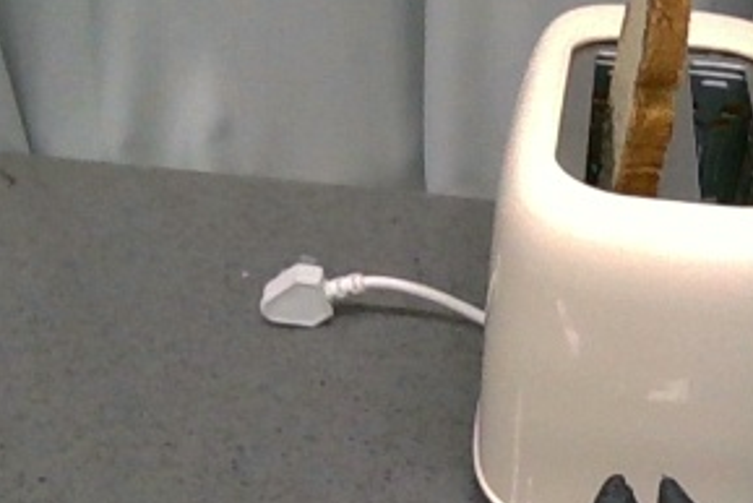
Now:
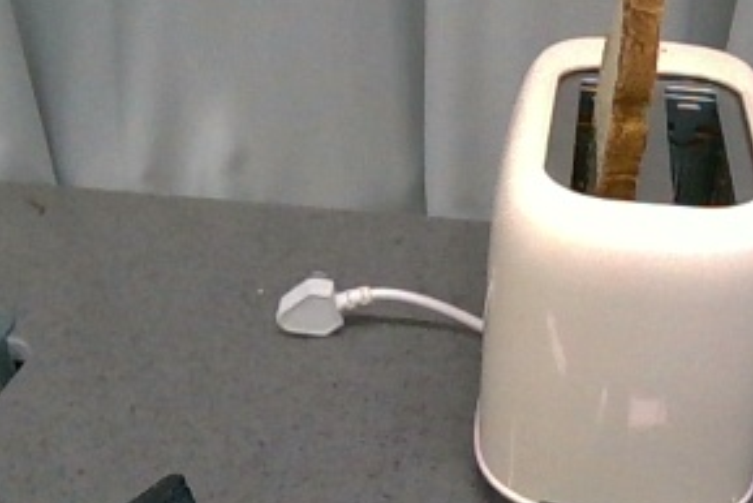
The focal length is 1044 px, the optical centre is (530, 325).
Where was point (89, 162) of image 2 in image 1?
[64, 130]
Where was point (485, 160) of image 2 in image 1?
[490, 134]
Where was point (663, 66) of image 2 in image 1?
[690, 41]
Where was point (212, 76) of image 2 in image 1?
[195, 40]
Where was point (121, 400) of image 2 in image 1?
[89, 396]
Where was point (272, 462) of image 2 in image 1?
[251, 470]
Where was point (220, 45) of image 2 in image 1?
[203, 6]
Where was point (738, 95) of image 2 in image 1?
out of view
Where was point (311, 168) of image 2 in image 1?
[302, 139]
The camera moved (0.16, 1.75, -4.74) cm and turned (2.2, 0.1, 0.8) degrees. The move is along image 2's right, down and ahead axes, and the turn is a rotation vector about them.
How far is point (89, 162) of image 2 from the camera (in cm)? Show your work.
In image 1: (64, 130)
Lens distortion: small
Without the rotation = (64, 130) rotated by (-2.2, -0.1, -0.8) degrees = (62, 178)
Disparity in x = 62 - 89 = -27 px
Pixels from centre = 62 - 530 = -468 px
Depth = (focal length * move right - pixels from centre * move ahead) / disparity = (1044 * 0.16 - (-468) * (-4.74)) / (-27) = (167.04 - 2218.32) / (-27) = -2051.28 / (-27) = 76.0 cm
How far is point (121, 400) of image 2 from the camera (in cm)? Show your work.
In image 1: (89, 396)
Lens distortion: small
Without the rotation = (89, 396) rotated by (-2.2, -0.1, -0.8) degrees = (87, 443)
Disparity in y = 443 - 400 = 43 px
Pixels from centre = 443 - 325 = 118 px
Depth = (focal length * move down - pixels from centre * move ahead) / disparity = (1044 * 1.75 - 118 * (-4.74)) / 43 = (1827 - (-559.32)) / 43 = 2386.32 / 43 = 55.5 cm
